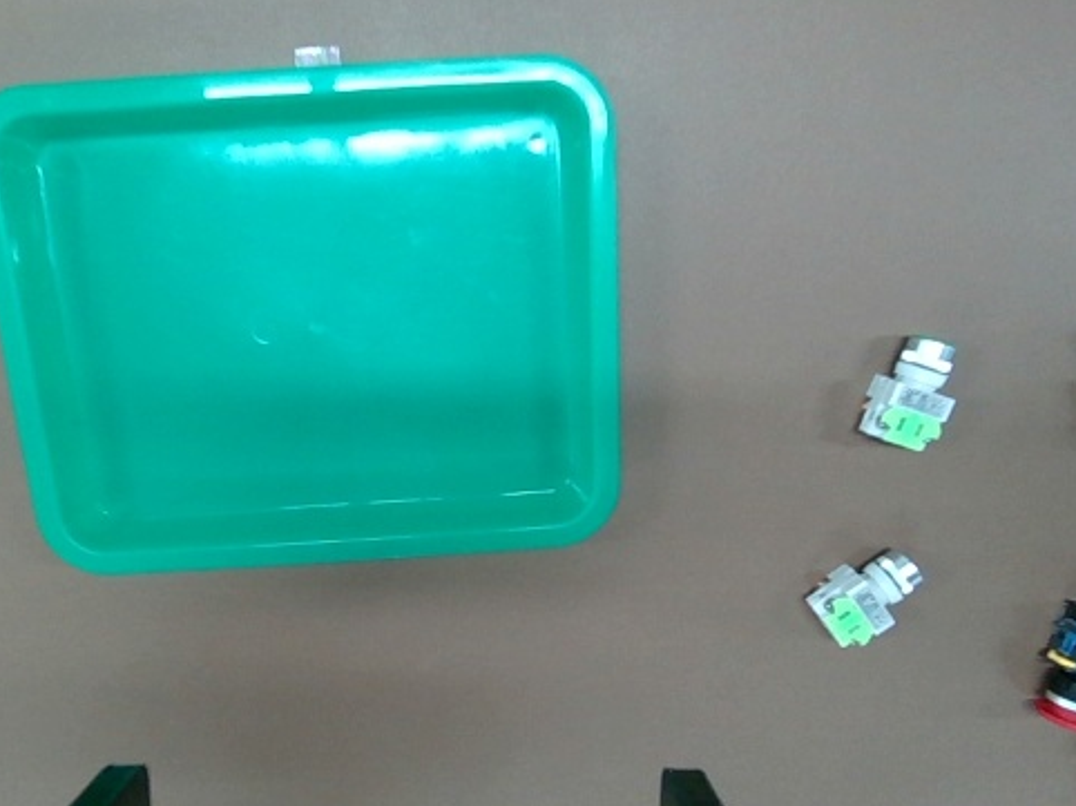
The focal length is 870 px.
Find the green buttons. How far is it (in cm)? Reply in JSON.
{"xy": [862, 597], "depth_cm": 52.1}
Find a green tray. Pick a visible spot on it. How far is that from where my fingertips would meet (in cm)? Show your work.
Where the fingertips would meet: pixel (408, 788), depth ~ 16.4 cm
Green tray: pixel (610, 318), depth ~ 47.7 cm
Ahead = object depth - fingertip depth = 47.7 - 16.4 = 31.3 cm
Right of the fingertips ~ 9.2 cm
Down from the fingertips ~ -14.1 cm
Distance = sqrt(ahead**2 + right**2 + down**2) = sqrt(31.3**2 + 9.2**2 + (-14.1)**2) = 35.5 cm
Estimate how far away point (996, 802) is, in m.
0.597
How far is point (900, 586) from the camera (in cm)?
52.4
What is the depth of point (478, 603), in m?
0.544
